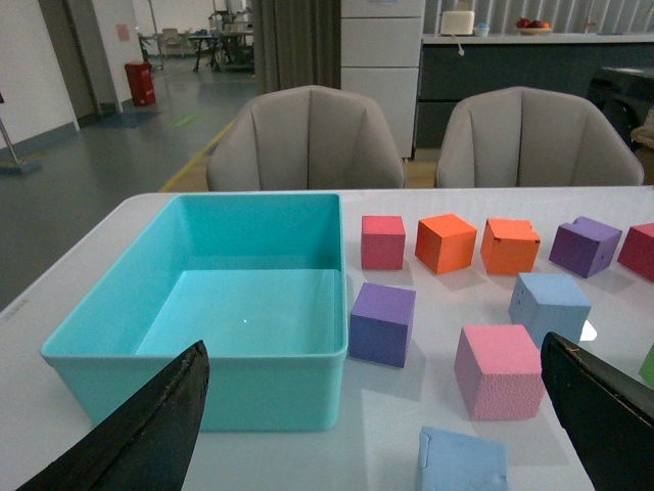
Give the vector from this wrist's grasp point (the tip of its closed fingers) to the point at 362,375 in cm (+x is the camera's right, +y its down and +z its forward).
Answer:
(2.7, 10.6, 31.6)

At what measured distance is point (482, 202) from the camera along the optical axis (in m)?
0.803

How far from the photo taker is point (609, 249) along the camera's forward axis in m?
0.557

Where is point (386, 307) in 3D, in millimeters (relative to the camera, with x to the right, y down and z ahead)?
(60, 57, 413)

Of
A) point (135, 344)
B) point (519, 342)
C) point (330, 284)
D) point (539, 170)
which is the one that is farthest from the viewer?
point (539, 170)

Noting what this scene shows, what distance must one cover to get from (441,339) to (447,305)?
0.067m

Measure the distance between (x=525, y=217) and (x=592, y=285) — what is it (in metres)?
0.218

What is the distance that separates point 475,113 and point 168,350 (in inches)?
35.43

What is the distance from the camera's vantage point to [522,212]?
0.763 metres

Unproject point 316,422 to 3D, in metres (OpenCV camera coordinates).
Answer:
(-0.009, 0.147, 0.349)

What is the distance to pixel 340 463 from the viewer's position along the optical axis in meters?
0.336

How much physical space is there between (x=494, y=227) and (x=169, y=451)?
0.557 metres

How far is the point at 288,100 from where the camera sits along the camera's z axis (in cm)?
102.3

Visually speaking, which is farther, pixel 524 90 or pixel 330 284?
pixel 524 90

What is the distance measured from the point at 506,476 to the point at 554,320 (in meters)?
0.215

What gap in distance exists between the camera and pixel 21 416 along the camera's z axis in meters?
0.382

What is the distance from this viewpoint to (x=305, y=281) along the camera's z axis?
1.853 ft

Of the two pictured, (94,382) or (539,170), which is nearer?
(94,382)

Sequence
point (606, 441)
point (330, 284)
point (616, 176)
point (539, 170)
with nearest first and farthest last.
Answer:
point (606, 441), point (330, 284), point (616, 176), point (539, 170)

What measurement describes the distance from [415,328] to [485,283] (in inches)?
5.71

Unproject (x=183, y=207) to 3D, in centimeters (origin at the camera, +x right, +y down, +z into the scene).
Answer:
(-20.3, -6.2, 57.5)

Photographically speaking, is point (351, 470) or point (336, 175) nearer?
point (351, 470)

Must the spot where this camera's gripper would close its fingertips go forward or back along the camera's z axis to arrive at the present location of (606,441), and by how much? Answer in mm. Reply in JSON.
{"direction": "back", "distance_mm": 22}

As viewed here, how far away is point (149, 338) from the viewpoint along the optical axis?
468 mm

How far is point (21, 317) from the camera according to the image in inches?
20.07

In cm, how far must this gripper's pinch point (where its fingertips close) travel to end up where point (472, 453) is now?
22.7

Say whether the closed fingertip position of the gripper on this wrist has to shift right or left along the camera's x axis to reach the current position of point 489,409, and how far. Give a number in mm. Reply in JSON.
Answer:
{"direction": "right", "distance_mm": 135}
